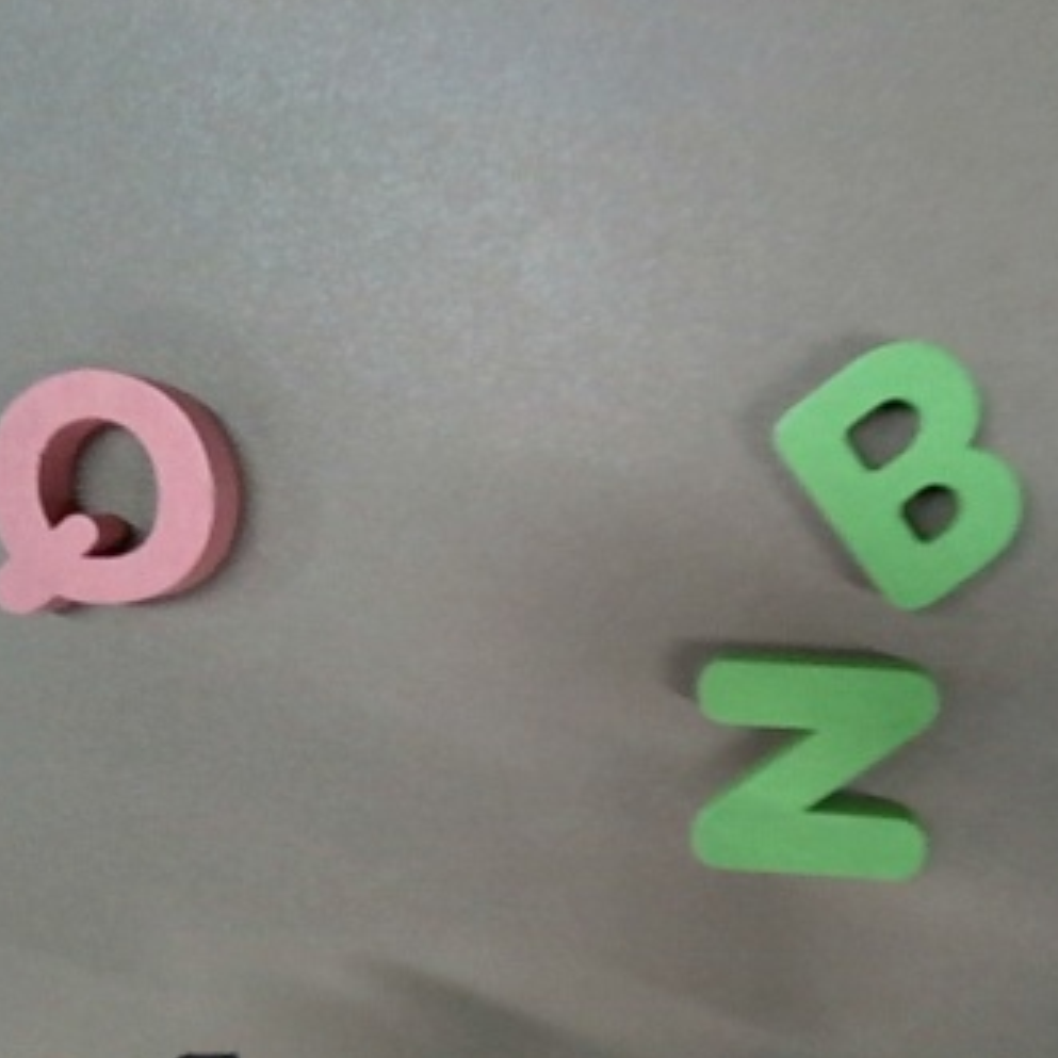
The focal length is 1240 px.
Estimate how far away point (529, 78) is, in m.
0.16
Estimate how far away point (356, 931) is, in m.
0.18
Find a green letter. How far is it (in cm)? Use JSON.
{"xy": [787, 816], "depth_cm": 16.9}
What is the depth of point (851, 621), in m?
0.17
